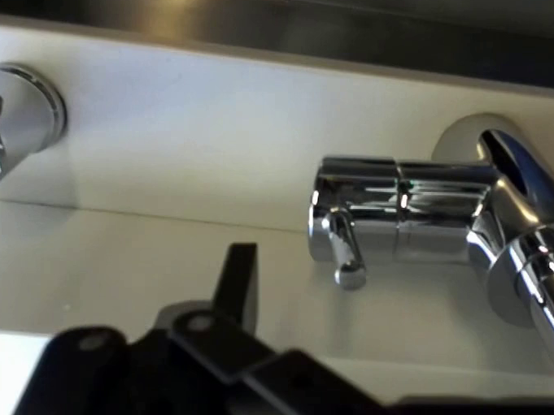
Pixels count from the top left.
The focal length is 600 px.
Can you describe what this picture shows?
A shiny chrome tap-like fitting with a small lever sits against a white surface, with part of another metal fitting at the left and dark gripper parts at the bottom.
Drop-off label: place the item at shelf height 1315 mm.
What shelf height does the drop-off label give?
1315 mm
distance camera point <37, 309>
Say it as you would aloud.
eleven inches
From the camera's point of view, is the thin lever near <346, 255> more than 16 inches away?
no
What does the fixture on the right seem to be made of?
Shiny chrome-finished metal
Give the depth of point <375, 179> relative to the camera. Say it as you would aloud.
ten inches
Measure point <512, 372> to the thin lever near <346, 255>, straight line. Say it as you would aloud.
four inches
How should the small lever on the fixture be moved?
Grip it lightly and turn gently
